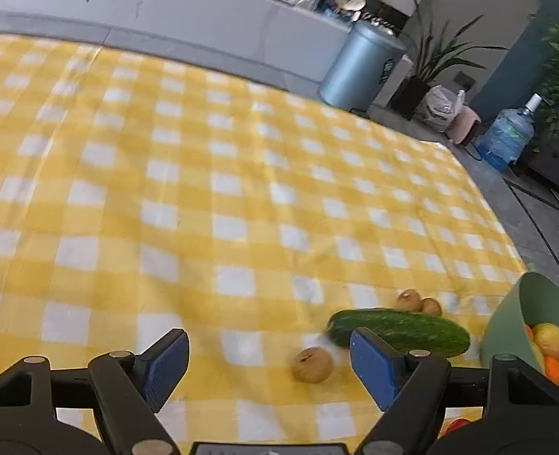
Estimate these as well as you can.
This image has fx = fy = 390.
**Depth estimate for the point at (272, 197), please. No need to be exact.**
387mm

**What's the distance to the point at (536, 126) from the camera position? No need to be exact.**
2244mm

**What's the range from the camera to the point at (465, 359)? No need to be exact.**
348mm

